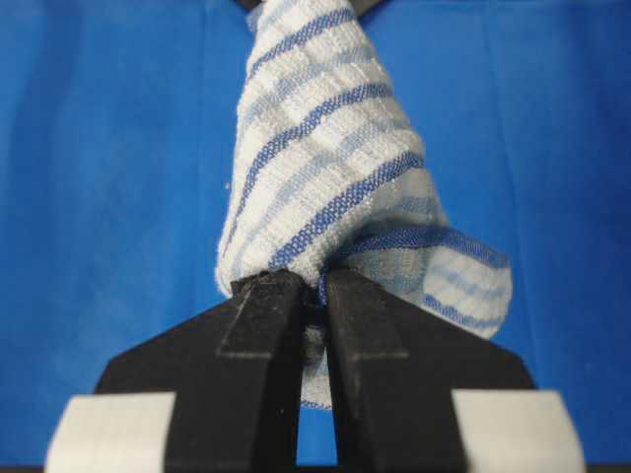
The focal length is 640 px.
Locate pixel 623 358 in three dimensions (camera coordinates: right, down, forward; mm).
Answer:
(246, 89, 505)

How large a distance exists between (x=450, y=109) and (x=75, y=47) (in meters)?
0.35

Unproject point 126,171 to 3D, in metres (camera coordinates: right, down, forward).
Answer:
(-0.160, -0.064, 0.554)

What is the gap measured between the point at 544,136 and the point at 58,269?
434 millimetres

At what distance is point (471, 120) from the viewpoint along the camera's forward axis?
57.9 centimetres

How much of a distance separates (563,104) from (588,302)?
187 millimetres

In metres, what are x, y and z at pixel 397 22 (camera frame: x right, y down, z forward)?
(0.083, -0.216, 0.619)

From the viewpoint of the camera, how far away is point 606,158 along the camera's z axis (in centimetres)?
56.8

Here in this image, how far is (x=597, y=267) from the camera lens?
53.1 cm

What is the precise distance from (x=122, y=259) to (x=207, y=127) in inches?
5.51

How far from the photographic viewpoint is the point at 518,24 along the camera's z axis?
2.030 feet

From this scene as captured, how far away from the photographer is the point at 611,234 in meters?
0.54

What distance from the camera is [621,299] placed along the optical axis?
52.2 centimetres

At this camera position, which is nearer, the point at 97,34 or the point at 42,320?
the point at 42,320

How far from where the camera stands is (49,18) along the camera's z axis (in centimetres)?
61.4

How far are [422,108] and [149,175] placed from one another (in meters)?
0.25

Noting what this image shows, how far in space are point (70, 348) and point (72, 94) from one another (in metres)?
0.23

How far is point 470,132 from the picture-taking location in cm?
57.4

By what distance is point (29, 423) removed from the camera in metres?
0.48
